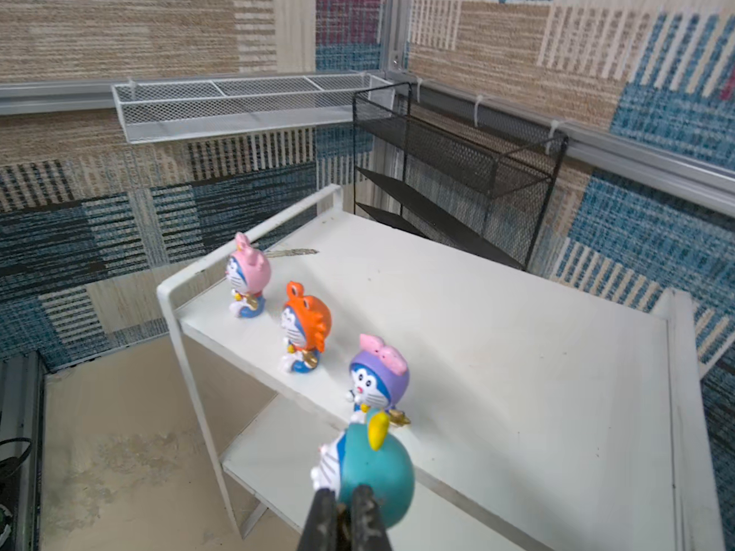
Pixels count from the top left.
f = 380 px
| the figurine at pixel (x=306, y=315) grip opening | 26 mm |
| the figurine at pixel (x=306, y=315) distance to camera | 197 mm |
